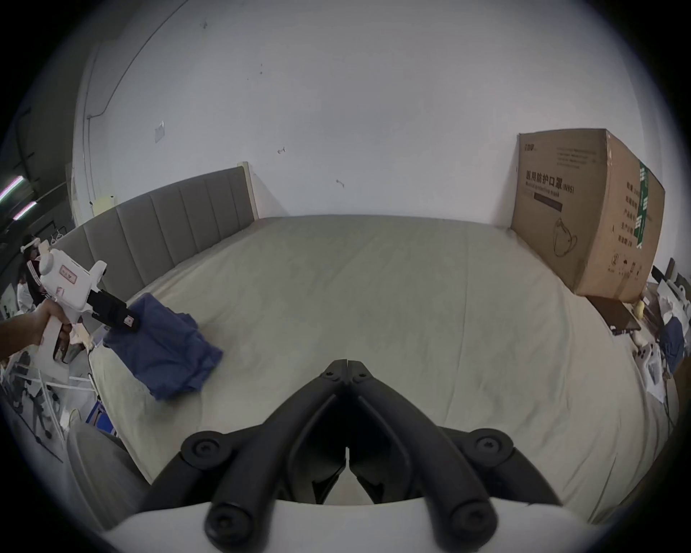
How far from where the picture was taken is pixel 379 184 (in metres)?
0.956

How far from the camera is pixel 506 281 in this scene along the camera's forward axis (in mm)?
433

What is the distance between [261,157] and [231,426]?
1.285 m

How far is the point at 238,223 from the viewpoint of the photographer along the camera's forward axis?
1.059 metres

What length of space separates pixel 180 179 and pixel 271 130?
3.477ft

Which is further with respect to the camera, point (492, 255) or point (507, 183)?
point (507, 183)

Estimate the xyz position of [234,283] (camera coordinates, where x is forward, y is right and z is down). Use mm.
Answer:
(526, -313, 17)

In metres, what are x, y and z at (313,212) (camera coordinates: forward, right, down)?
(1.141, -0.182, -0.373)

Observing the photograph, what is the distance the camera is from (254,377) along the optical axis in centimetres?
27.5

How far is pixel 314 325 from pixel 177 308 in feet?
1.352

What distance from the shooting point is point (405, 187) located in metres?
0.925

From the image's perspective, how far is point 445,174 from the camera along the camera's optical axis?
832 millimetres

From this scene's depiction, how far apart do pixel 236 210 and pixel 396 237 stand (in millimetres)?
903

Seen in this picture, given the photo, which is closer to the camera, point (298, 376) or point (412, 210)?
point (298, 376)

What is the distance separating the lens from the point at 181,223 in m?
0.708

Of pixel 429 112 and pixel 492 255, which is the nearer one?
pixel 492 255

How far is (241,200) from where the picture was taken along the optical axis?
3.485 feet
